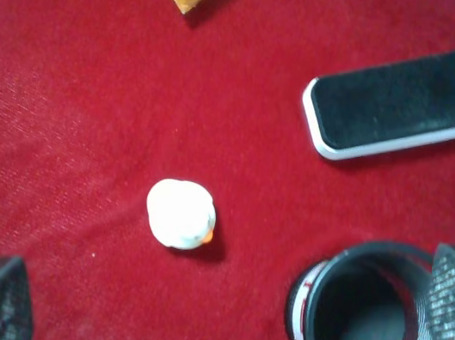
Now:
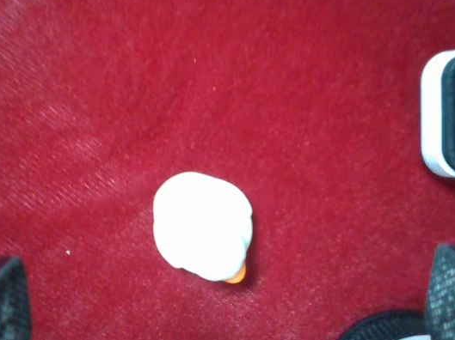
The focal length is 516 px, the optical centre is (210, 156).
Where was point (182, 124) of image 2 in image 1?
[159, 156]
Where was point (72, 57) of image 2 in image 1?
[83, 127]
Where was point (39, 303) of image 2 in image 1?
[76, 295]
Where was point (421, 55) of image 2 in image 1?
[300, 89]
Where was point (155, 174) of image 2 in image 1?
[146, 192]
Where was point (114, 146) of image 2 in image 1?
[116, 178]
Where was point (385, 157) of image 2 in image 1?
[295, 156]
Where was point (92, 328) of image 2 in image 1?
[116, 307]
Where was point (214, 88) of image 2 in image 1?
[176, 131]
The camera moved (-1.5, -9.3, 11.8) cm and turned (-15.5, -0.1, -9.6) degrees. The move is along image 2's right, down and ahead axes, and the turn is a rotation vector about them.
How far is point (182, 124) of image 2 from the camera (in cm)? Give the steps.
Match in image 1: (159, 156)
Lens distortion: small
Without the rotation = (159, 156) rotated by (15.5, 0.1, 9.6) degrees = (171, 5)
Disparity in y = 5 - 124 = -119 px
Pixels from centre = 5 - 156 = -151 px
Depth = (focal length · move down - pixels from centre · move ahead) / disparity = (516 · (-9.3) - (-151) · 11.8) / (-119) = (-4798.8 - (-1781.8)) / (-119) = -3017 / (-119) = 25.4 cm
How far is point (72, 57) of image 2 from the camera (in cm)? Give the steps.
Match in image 1: (83, 127)
Lens distortion: small
Without the rotation = (83, 127) rotated by (15.5, 0.1, 9.6) degrees = (96, -41)
Disparity in y = -41 - 57 = -98 px
Pixels from centre = -41 - 156 = -197 px
Depth = (focal length · move down - pixels from centre · move ahead) / disparity = (516 · (-9.3) - (-197) · 11.8) / (-98) = (-4798.8 - (-2324.6)) / (-98) = -2474.2 / (-98) = 25.2 cm
